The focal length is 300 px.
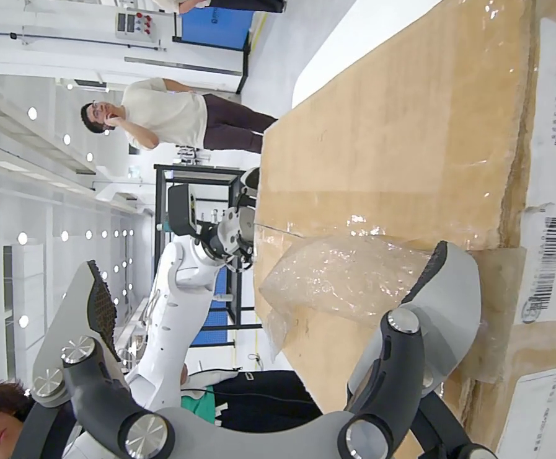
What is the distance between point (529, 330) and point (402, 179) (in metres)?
0.077

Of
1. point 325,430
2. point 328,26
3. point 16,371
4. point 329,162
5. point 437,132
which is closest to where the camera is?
point 325,430

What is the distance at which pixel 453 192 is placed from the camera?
116mm

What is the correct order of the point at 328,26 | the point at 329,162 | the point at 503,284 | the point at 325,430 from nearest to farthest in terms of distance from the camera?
1. the point at 325,430
2. the point at 503,284
3. the point at 329,162
4. the point at 328,26

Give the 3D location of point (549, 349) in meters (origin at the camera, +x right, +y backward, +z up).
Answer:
(0.102, -0.105, -0.045)

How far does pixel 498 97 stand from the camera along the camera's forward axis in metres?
0.100

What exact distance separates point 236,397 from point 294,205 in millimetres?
734

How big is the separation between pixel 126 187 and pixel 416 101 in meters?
6.553

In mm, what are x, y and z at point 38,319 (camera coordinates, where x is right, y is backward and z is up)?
(-3706, -4326, -1380)

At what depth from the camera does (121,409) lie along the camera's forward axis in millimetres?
63

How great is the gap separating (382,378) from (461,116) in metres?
0.102

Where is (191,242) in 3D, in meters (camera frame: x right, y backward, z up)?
(-0.151, -0.503, -0.024)

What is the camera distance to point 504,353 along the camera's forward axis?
0.332ft

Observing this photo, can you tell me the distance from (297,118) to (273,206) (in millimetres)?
109

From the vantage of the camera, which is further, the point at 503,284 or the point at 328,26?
the point at 328,26

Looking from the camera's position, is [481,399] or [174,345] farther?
[174,345]

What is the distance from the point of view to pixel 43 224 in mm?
4619

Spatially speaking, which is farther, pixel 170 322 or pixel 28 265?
pixel 28 265

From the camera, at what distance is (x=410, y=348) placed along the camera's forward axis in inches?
2.85

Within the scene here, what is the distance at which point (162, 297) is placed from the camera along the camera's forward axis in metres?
0.524

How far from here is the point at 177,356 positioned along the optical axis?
21.71 inches

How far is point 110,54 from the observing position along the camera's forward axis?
3.614 m

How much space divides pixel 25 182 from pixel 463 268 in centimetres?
588.0
